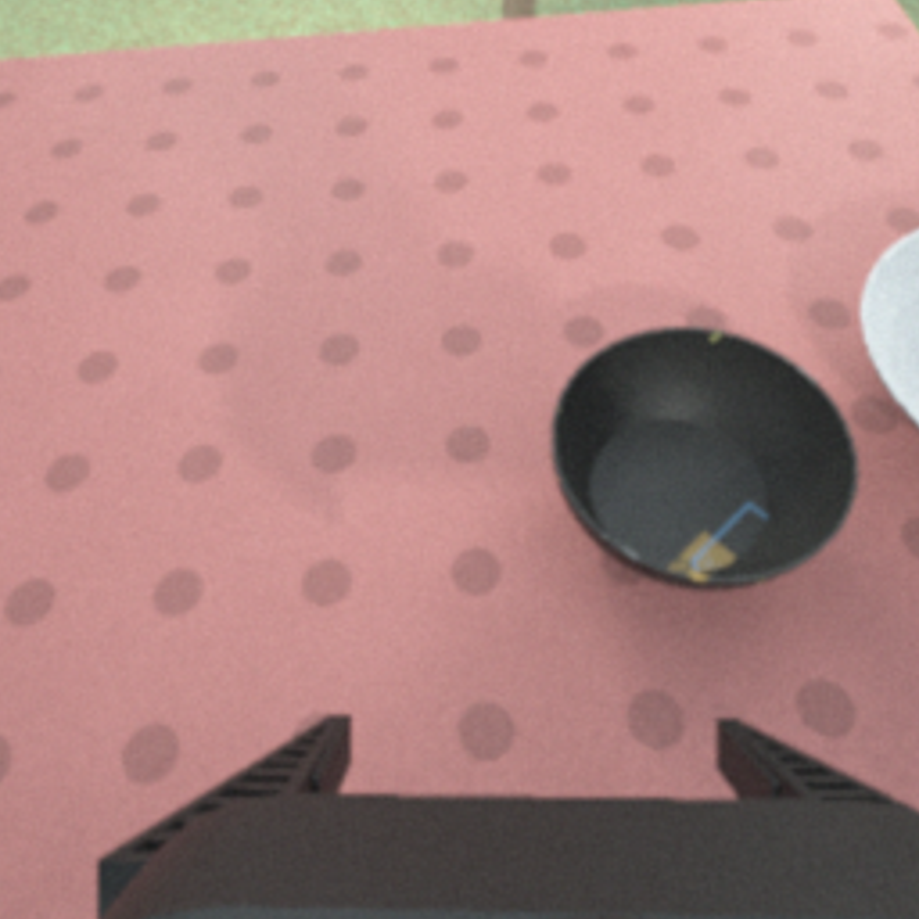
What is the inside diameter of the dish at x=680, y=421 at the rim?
Approx. 9.5 centimetres
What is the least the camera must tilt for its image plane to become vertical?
Approx. 59°
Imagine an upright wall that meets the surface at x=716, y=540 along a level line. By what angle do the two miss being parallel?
Approx. 90°
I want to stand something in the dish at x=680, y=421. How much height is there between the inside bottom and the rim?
Approx. 3.5 centimetres
